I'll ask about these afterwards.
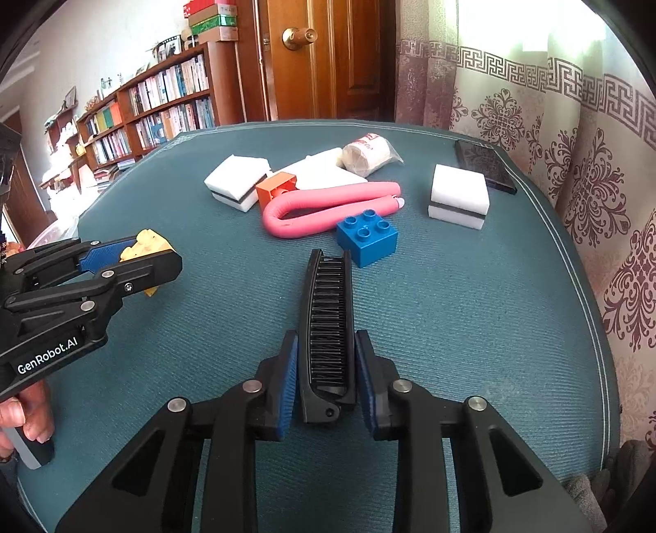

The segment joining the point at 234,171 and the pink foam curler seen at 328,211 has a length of 11.0 cm.
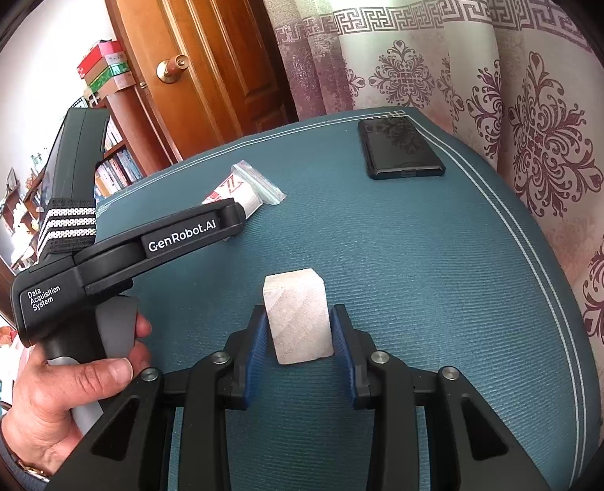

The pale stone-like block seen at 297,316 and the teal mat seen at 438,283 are 8.6 cm apart.
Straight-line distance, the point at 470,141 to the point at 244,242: 27.0 cm.
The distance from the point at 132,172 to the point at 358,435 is 143.8 cm.
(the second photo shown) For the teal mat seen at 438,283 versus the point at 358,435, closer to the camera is the point at 358,435.
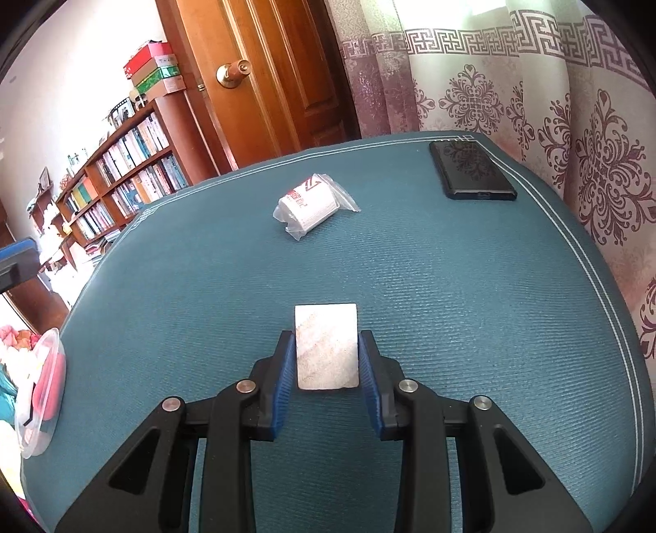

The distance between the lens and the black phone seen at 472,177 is 21.9 cm.
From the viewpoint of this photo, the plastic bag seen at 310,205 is 19.3 cm away.
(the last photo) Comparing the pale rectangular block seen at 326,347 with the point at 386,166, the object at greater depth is the point at 386,166.
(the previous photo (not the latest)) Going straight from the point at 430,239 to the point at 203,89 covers 67.0 cm.
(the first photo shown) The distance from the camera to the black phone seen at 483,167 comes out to 27.2 cm.
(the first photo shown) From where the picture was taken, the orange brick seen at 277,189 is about 19.5 cm away.
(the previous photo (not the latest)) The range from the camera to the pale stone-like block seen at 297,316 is 11.4 cm.
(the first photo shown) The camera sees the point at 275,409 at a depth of 7.0 cm.
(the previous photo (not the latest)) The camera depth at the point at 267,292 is 11.4 cm.
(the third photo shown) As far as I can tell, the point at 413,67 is 30.1 cm from the camera.
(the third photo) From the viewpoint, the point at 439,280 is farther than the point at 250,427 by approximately 8.8 cm.
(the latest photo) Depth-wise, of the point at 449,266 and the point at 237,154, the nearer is the point at 449,266.
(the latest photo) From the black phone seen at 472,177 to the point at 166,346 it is 33.7 cm.
